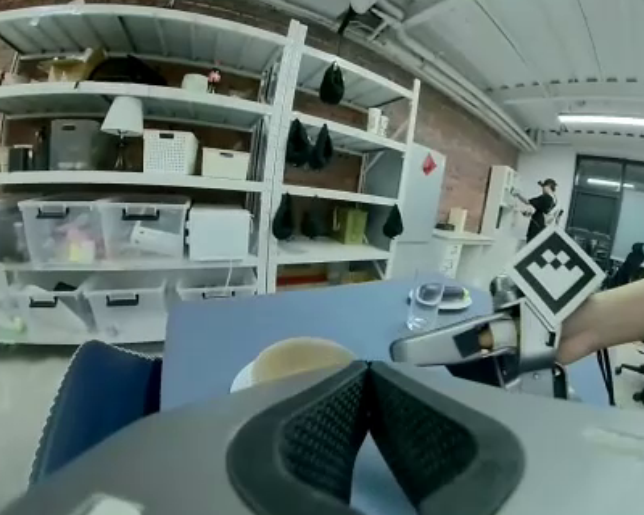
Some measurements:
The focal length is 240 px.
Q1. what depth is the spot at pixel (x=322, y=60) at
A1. 122 centimetres

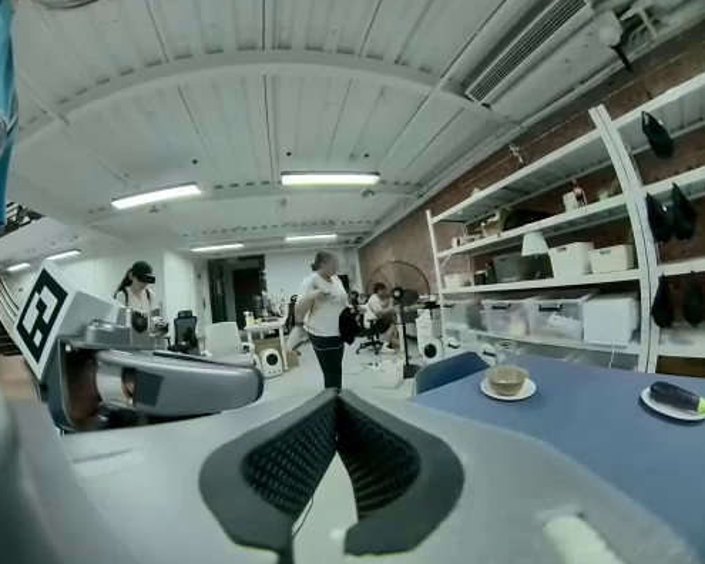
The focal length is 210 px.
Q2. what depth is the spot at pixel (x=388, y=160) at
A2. 273 centimetres

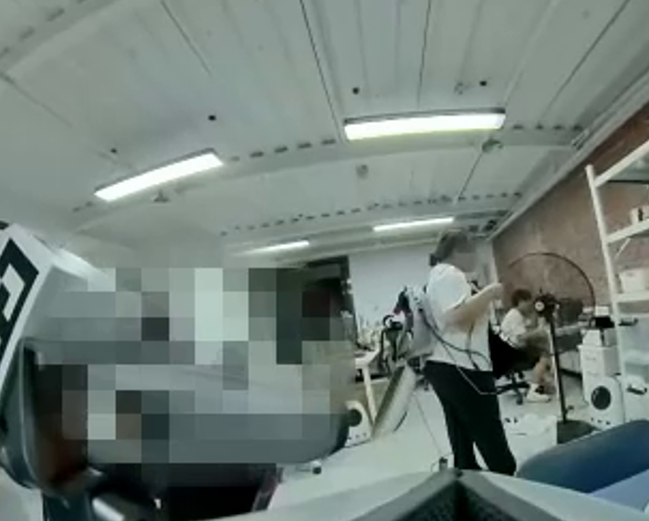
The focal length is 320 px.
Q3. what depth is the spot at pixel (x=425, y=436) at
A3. 251 centimetres

